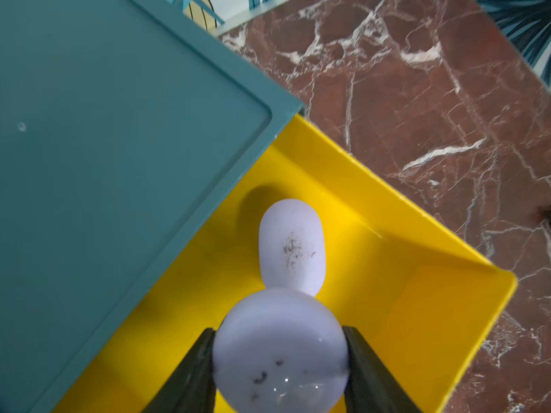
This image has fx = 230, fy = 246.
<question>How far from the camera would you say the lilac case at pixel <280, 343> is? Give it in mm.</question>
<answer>72 millimeters</answer>
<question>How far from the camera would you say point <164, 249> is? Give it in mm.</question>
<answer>99 millimeters</answer>
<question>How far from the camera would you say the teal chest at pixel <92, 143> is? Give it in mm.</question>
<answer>110 millimeters</answer>
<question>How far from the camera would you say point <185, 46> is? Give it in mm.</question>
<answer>117 millimeters</answer>
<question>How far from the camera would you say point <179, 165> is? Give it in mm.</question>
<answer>106 millimeters</answer>
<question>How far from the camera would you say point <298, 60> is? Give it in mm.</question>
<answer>366 millimeters</answer>
